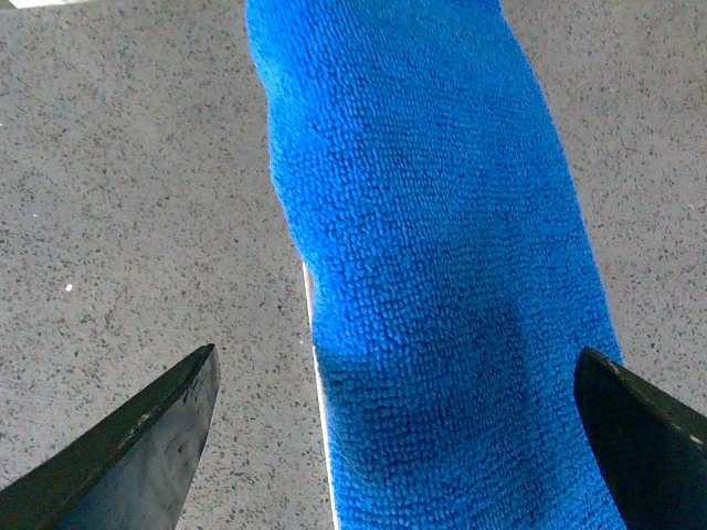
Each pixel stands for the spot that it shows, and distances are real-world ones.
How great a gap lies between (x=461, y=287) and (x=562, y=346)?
0.04m

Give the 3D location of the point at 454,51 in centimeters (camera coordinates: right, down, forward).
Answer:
(3.2, -6.8, 13.6)

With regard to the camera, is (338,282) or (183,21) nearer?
(338,282)

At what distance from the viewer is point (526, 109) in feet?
0.48

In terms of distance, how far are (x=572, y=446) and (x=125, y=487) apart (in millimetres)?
105

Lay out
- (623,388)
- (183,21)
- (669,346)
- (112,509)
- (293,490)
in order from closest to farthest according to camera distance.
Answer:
(112,509) < (623,388) < (293,490) < (669,346) < (183,21)

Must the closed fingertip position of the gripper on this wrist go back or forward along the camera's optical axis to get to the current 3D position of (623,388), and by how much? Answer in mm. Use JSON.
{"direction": "back", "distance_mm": 18}

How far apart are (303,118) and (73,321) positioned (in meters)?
0.22

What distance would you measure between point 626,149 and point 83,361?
35.9 centimetres

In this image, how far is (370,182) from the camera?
10.3cm

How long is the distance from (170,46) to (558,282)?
0.942 feet

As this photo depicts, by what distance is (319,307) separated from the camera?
3.91 inches

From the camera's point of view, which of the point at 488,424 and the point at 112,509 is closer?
the point at 112,509

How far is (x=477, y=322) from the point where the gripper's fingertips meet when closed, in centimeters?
2.4

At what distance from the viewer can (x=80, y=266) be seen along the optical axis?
0.26m

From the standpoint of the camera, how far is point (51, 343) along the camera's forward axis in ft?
0.82

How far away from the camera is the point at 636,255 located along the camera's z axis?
271 mm

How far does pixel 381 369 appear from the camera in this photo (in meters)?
0.09

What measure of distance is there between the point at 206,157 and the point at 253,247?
6.7 centimetres

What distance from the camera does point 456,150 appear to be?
12.1 centimetres

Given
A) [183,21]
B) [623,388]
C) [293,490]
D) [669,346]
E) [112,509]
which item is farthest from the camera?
[183,21]

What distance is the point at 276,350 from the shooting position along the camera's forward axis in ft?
0.82

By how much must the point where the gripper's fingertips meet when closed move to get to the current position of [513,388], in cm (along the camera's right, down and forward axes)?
(3.1, 0.8, 0.9)

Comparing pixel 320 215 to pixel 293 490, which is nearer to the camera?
pixel 320 215

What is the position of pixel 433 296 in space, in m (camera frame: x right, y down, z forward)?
(0.019, 0.006, 0.101)

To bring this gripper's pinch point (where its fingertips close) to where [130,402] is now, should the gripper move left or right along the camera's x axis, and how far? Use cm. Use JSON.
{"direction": "left", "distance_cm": 4.8}

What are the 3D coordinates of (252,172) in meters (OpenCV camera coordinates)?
(-0.063, -0.061, 0.274)
